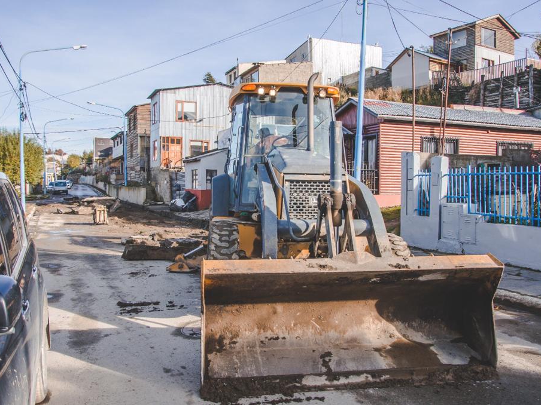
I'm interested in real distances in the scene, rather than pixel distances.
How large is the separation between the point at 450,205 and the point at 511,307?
13.4 ft

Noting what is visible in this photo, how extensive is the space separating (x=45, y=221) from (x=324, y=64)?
33.7 m

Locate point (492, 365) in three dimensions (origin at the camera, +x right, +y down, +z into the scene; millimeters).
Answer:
(1932, 1422, 4035)

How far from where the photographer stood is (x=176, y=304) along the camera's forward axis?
6445 mm

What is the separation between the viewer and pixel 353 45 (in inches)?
1921

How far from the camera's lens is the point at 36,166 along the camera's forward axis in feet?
147

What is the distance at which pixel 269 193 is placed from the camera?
5.30 m

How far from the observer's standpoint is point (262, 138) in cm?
667

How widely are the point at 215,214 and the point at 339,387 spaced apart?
13.0 ft

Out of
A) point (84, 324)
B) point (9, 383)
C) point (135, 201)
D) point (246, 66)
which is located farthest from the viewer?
point (246, 66)

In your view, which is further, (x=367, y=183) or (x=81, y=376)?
(x=367, y=183)

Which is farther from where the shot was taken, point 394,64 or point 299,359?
point 394,64

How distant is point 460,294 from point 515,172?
5744 mm

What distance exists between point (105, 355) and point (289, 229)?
230cm

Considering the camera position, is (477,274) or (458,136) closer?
(477,274)

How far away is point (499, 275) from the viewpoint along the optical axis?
13.3 ft

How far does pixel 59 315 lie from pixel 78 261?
4.64 m

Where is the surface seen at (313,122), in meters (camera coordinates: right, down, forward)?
(0.58, -1.08, 6.26)

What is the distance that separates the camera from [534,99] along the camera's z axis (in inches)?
1200

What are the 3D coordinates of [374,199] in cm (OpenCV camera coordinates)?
(116, -3, 517)

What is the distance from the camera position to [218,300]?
4098 millimetres

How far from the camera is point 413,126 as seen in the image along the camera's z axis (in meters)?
18.9

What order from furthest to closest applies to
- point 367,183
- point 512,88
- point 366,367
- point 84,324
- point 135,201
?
point 135,201
point 512,88
point 367,183
point 84,324
point 366,367
